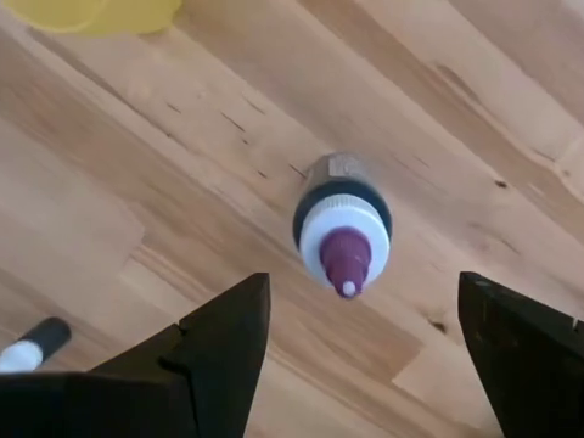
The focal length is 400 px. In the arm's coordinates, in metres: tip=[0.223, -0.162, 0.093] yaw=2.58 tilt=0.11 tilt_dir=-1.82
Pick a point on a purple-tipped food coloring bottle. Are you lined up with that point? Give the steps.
Purple-tipped food coloring bottle: pixel (343, 234)
Where the gripper would land: (364, 277)
Gap right in the picture ≈ -0.006 m
Gap up in the picture ≈ 0.014 m
Picture right, in the arm's axes = (cos(yaw), sin(yaw)) = (cos(2.58), sin(2.58)) = (-0.846, 0.533)
Picture up, in the arm's axes = (-sin(yaw), cos(yaw)) = (-0.533, -0.846)
Move = gap right × picture right + gap up × picture up = -0.006 × (-0.846, 0.533) + 0.014 × (-0.533, -0.846) = (-0.002, -0.015) m
New position = tip + move = (0.223, -0.162) + (-0.002, -0.015) = (0.221, -0.177) m
Distance to move = √((-0.002)² + (-0.015)²) = 0.015 m
Lined up (within 0.02 m)? 0.015 < 0.02, so yes
